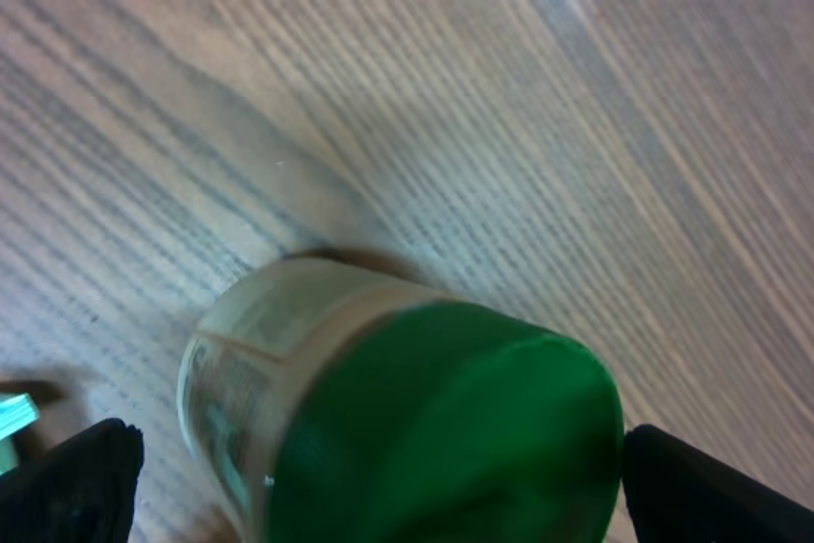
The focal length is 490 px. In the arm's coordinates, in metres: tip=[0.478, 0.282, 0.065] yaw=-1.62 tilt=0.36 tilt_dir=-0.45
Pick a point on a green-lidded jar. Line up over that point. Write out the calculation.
Green-lidded jar: at (400, 417)
Where the gripper would land: (389, 449)
Error right in the picture ≈ -0.001 m
Error up in the picture ≈ 0.015 m
Picture right, in the arm's axes = (cos(yaw), sin(yaw)) = (cos(-1.62), sin(-1.62)) = (-0.049, -0.999)
Picture up, in the arm's axes = (-sin(yaw), cos(yaw)) = (0.999, -0.049)
Move = error right × picture right + error up × picture up = -0.001 × (-0.049, -0.999) + 0.015 × (0.999, -0.049) = (0.015, 0.000) m
New position = tip + move = (0.478, 0.282) + (0.015, 0.000) = (0.493, 0.282) m
Length of the move = √(0.015² + 0.000²) = 0.015 m
Lined up before moving (within 0.02 m)? 0.015 < 0.02, so yes
